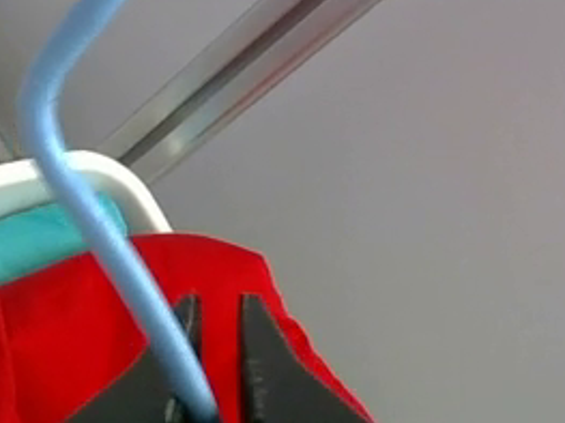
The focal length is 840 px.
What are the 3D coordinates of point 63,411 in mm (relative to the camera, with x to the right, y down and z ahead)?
(-100, 91, 374)

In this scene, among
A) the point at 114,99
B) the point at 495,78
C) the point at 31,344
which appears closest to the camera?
the point at 31,344

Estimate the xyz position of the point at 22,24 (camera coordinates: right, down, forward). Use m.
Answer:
(-0.212, -0.152, 0.669)

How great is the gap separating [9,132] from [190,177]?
172mm

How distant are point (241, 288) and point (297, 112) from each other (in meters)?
0.18

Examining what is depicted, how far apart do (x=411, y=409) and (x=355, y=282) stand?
112mm

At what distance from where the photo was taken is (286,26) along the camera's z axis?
1.475ft

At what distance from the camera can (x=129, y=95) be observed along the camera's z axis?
642 mm

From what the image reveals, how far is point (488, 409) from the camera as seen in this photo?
624 mm

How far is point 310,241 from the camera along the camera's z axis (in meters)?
0.63

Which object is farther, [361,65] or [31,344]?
[361,65]

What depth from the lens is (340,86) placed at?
1.883 ft

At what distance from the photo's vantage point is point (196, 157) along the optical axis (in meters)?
0.64

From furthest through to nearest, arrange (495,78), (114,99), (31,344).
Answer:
(114,99), (495,78), (31,344)

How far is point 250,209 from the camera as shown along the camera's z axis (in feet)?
2.10

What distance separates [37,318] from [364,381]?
13.63 inches

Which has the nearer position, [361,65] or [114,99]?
[361,65]

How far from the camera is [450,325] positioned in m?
0.61

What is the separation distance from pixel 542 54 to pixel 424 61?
0.236 feet

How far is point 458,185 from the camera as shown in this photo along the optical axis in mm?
569

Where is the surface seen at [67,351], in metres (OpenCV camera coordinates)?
(-0.099, 0.064, 0.378)

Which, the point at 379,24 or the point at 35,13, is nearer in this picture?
the point at 379,24

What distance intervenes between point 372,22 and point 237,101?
0.12m
